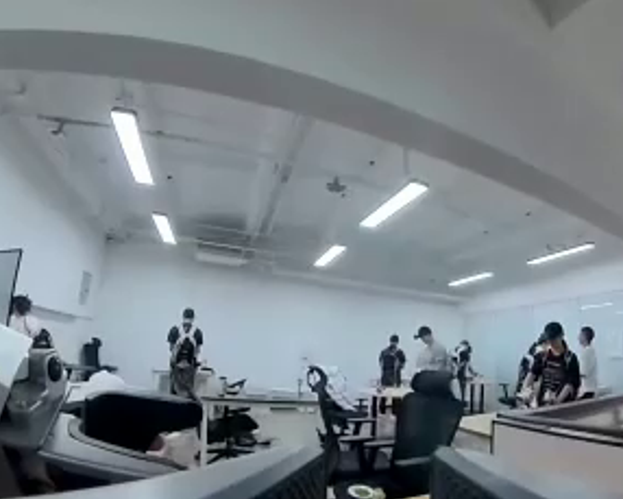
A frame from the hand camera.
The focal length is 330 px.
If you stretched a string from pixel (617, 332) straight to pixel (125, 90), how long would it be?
Around 725 centimetres, point to point.
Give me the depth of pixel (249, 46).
That's 109 centimetres.
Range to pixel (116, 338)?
It's roughly 556 centimetres from the lens.
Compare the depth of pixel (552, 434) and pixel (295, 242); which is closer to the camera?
Should be pixel (552, 434).
